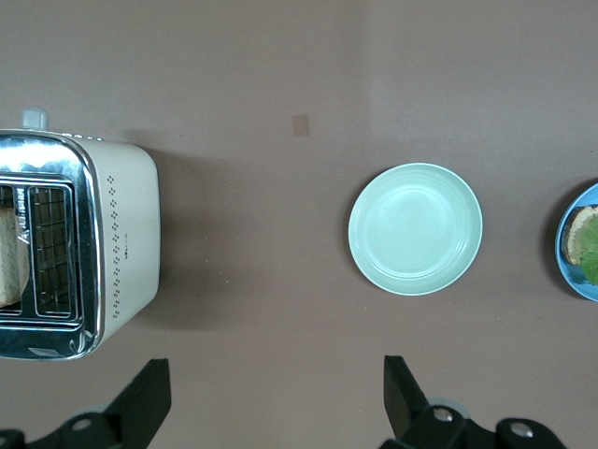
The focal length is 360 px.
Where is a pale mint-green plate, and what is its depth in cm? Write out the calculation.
Position in the image: (416, 217)
Endpoints: (348, 229), (481, 229)
Size in pixels = 481 − 348 = 133 px
True size ≈ 20.0 cm
Distance = focal length × true size ÷ size in pixels = 360 × 20.0 ÷ 133 = 54.1 cm
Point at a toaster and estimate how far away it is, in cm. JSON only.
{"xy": [79, 200], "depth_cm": 36.8}
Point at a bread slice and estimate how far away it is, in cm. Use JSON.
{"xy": [582, 215], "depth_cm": 54.0}
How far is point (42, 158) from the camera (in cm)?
35.8
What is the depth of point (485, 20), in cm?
50.8
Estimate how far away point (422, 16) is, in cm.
50.8
